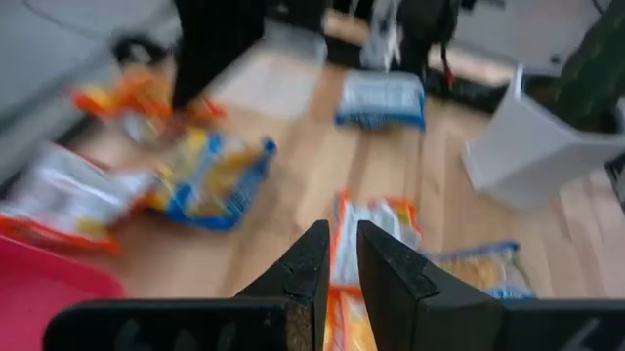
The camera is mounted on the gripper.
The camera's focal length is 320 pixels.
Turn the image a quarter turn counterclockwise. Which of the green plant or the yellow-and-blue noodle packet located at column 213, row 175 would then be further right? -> the yellow-and-blue noodle packet
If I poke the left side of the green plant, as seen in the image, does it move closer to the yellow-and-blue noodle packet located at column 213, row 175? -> no
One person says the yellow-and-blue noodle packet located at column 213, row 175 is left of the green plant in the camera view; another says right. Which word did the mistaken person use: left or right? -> right
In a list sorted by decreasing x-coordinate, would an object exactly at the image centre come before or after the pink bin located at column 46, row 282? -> before
